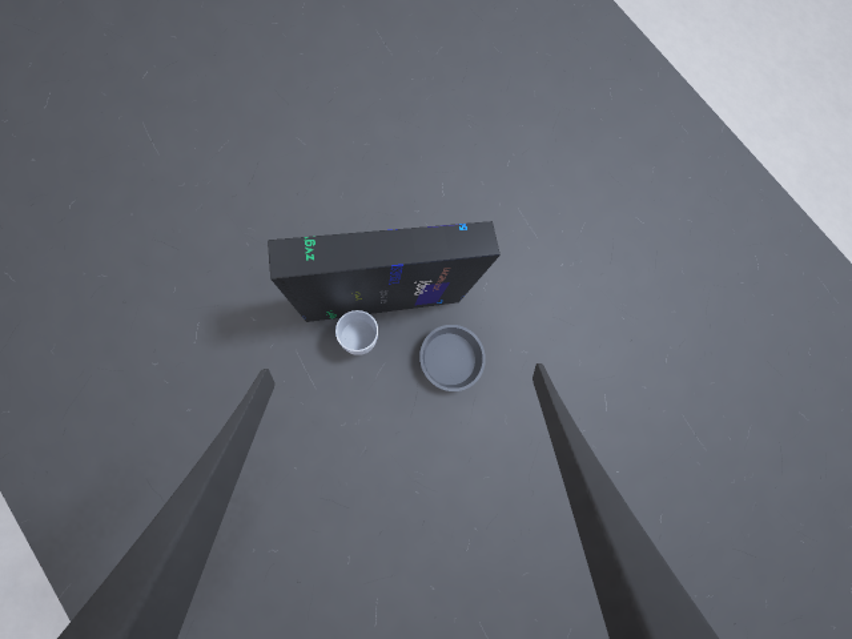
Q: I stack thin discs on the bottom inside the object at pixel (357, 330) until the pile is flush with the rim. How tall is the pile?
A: 4.0 centimeters.
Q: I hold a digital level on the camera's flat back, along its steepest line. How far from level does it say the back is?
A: 16°.
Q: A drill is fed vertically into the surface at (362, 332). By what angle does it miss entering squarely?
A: 1°.
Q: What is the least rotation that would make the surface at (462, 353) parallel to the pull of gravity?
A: 90°.
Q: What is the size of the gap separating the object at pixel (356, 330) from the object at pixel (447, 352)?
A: 5.4 centimeters.
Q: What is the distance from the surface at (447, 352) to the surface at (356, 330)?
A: 11.8 centimeters.
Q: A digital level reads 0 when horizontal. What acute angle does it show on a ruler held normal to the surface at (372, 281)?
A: 0°.
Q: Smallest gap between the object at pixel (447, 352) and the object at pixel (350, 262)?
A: 3.1 centimeters.
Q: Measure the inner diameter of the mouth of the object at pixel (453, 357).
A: 7.5 centimeters.
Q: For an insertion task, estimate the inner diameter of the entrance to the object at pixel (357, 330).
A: 4.4 centimeters.
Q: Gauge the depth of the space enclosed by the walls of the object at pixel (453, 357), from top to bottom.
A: 1.6 centimeters.
